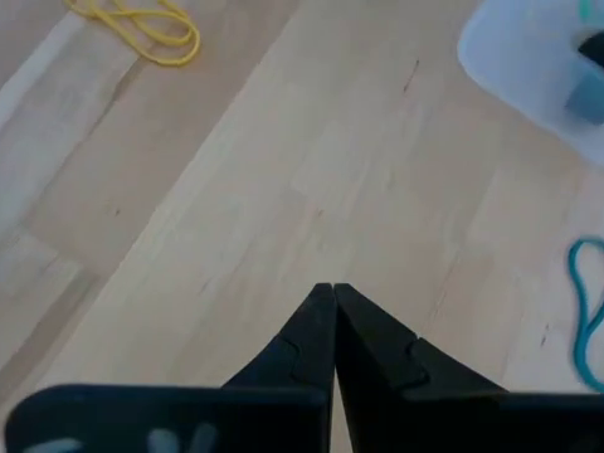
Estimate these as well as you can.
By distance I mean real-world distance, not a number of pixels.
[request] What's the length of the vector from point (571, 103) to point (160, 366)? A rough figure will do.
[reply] 26 cm
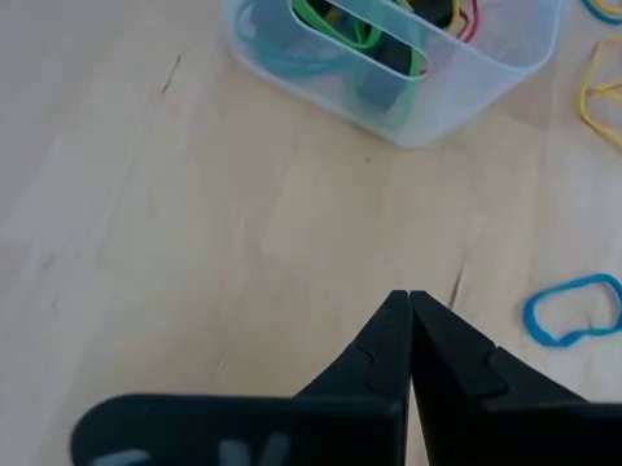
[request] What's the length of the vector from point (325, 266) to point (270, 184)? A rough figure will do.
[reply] 5 cm
